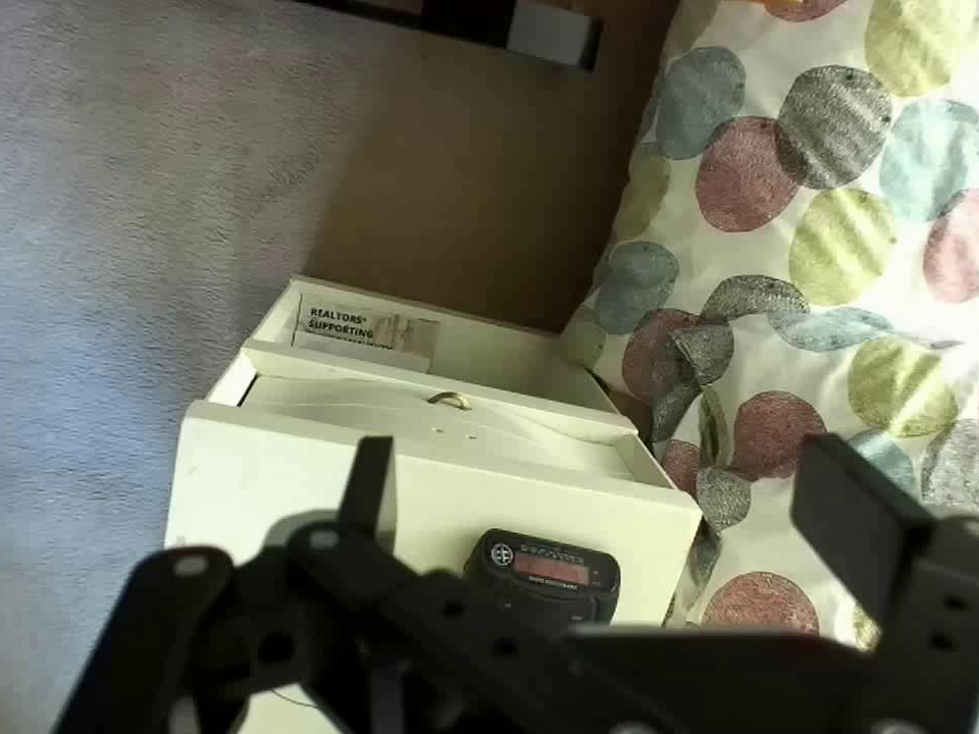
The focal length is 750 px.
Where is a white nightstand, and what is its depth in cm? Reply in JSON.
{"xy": [532, 465], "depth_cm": 66.4}
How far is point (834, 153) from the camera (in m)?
0.868
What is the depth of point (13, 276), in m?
1.229
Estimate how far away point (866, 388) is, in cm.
81.3
